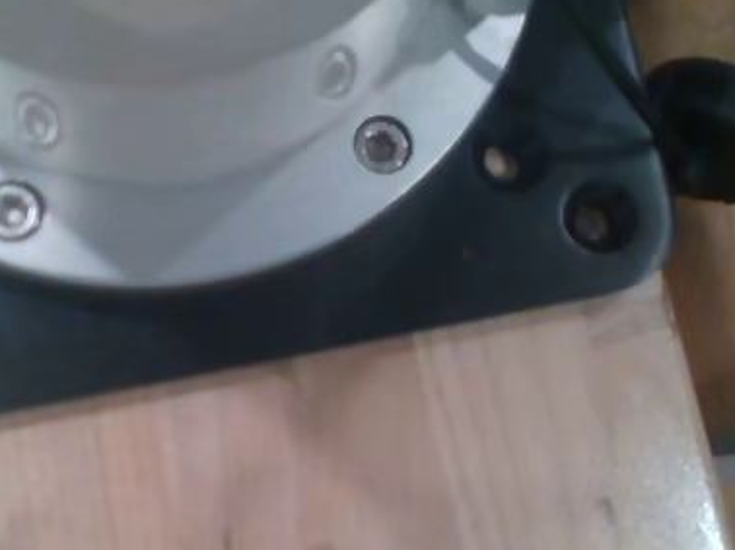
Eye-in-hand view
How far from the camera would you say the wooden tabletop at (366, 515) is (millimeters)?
Roughly 183 mm from the viewpoint.
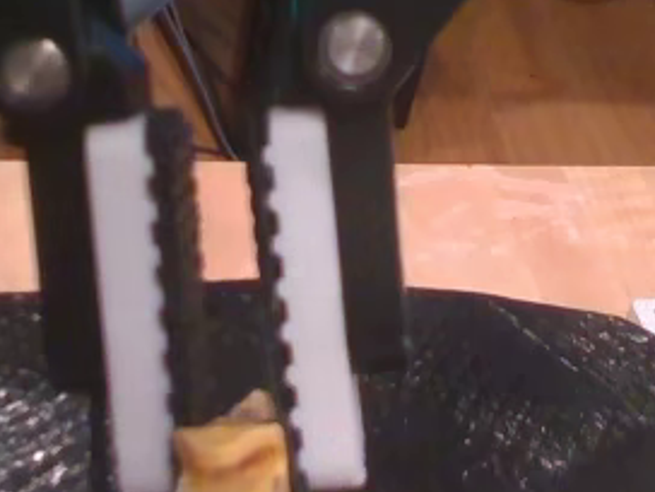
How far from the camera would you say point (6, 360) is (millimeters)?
Roughly 491 mm from the viewpoint.
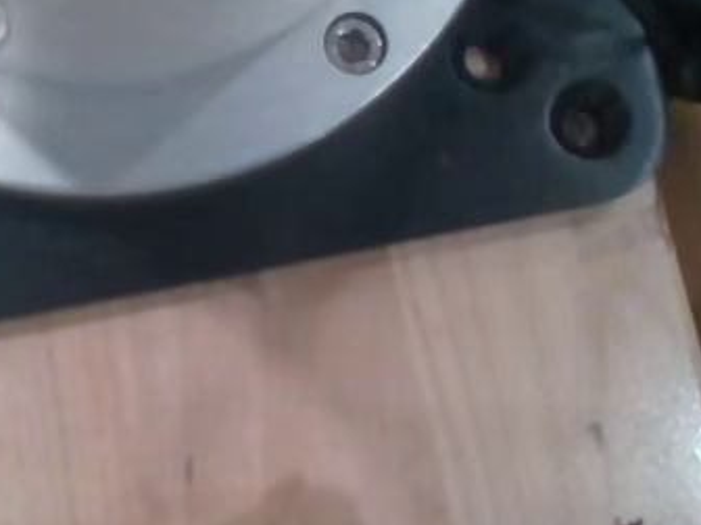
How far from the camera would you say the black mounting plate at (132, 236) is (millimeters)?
Roughly 164 mm from the viewpoint.
